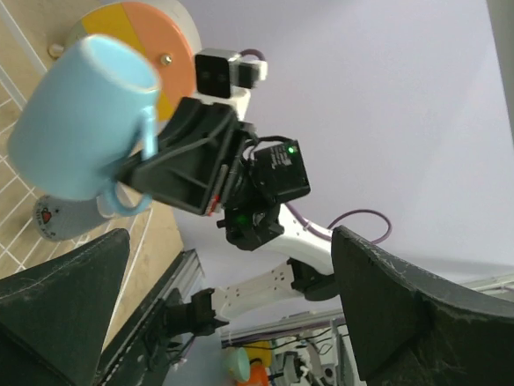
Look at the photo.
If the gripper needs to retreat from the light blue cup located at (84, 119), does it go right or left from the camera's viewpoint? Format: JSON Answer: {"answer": "right"}
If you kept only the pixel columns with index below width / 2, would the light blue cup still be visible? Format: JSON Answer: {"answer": "yes"}
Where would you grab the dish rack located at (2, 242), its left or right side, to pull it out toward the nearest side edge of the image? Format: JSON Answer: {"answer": "left"}
